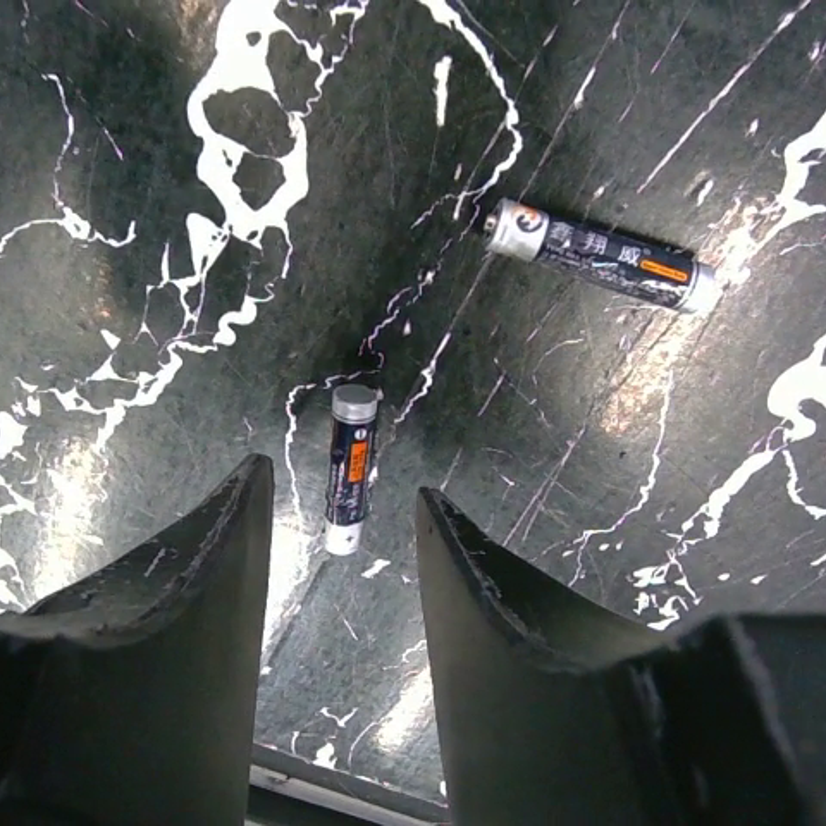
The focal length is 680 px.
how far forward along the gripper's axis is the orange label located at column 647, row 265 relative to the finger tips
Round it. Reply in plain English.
The axial distance from the jaws to the orange label located at column 647, row 265 is 2cm.
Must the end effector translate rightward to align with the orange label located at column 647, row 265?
yes
